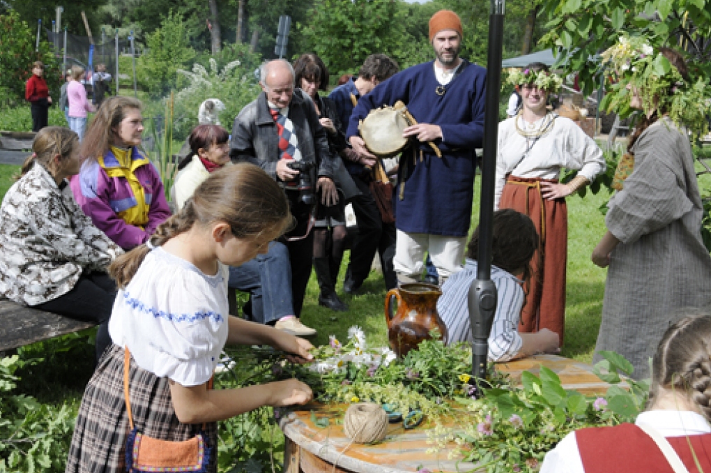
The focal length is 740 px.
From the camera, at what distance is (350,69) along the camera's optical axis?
1495 cm

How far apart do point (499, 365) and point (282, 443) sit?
1.54m

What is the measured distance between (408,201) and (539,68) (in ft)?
4.41

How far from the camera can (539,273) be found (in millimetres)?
5040

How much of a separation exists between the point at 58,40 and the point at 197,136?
77.2ft

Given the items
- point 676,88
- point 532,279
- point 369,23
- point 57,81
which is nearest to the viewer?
point 676,88

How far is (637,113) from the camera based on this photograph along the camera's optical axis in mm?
3874

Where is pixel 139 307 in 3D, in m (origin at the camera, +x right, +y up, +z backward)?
(-0.61, -0.20, -2.08)

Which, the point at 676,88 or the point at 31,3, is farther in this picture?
the point at 31,3

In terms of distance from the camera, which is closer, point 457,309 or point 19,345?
point 457,309

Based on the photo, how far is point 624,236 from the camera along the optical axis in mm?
3767

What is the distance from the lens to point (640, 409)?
6.23ft

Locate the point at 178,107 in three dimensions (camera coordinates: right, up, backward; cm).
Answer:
(-389, 283, -1625)

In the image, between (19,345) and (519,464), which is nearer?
(519,464)

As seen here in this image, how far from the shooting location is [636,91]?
3585mm

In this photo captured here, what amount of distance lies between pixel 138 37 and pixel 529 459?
44.2 metres

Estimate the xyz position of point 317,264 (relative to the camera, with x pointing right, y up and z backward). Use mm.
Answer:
(-320, -232, -6226)

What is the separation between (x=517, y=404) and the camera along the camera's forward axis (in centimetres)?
193

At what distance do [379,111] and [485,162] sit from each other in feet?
9.25

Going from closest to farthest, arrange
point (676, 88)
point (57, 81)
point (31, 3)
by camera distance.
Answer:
1. point (676, 88)
2. point (57, 81)
3. point (31, 3)

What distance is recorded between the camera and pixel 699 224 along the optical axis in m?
3.72

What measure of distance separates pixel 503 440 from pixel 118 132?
135 inches

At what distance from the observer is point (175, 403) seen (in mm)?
2076
